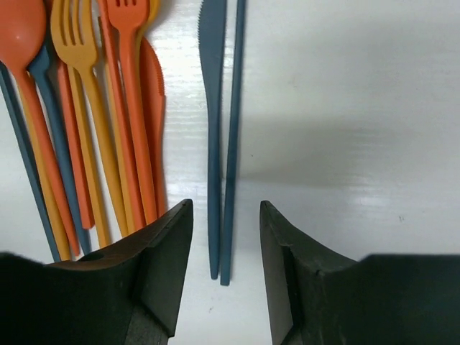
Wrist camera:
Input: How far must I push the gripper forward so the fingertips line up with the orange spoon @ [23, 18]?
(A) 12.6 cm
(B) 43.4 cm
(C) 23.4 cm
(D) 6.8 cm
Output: (D) 6.8 cm
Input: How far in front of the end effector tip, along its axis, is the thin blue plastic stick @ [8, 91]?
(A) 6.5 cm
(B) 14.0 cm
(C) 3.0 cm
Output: (A) 6.5 cm
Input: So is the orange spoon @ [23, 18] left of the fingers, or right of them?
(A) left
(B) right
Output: (A) left
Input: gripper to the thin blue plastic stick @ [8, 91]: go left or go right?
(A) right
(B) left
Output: (B) left
